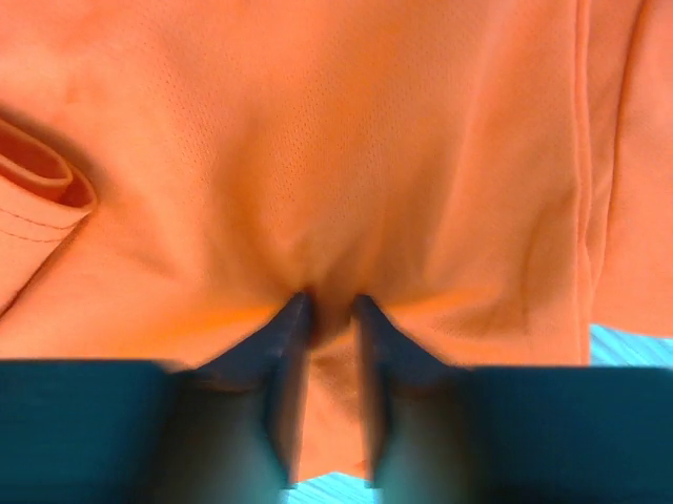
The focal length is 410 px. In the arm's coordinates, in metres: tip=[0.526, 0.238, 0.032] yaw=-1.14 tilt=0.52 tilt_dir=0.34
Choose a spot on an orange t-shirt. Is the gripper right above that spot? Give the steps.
Orange t-shirt: pixel (317, 137)
Where the gripper would land: (330, 301)
Offset right in the image ≈ -0.004 m
Offset up in the image ≈ 0.059 m
Image right, in the arm's axes = (cos(yaw), sin(yaw)) = (cos(-1.14), sin(-1.14)) = (0.418, -0.909)
Image up, in the arm's axes = (-sin(yaw), cos(yaw)) = (0.909, 0.418)
Move = offset right × image right + offset up × image up = -0.004 × (0.418, -0.909) + 0.059 × (0.909, 0.418) = (0.052, 0.028) m
Goal = tip + move = (0.526, 0.238) + (0.052, 0.028) = (0.578, 0.266) m
Distance to move = √(0.052² + 0.028²) = 0.059 m
Lined up (within 0.02 m)? 0.059 ≥ 0.02, so no
